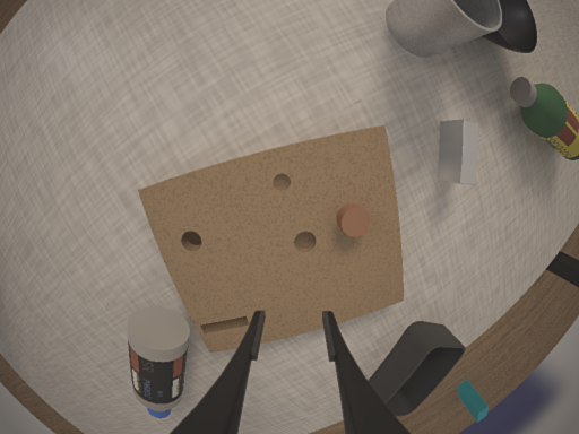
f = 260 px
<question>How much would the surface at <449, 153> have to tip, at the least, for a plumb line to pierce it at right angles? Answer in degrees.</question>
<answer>90 deg</answer>
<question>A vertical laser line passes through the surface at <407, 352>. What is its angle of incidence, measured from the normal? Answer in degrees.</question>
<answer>90 deg</answer>
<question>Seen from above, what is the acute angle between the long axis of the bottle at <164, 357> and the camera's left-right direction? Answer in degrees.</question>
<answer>72 deg</answer>
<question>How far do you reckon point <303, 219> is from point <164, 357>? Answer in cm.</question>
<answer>16 cm</answer>
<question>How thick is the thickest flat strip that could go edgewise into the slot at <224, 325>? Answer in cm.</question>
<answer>1 cm</answer>
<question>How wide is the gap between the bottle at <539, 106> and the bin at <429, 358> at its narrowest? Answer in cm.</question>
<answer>26 cm</answer>
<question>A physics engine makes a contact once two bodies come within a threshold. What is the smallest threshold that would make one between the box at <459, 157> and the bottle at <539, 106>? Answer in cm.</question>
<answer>8 cm</answer>
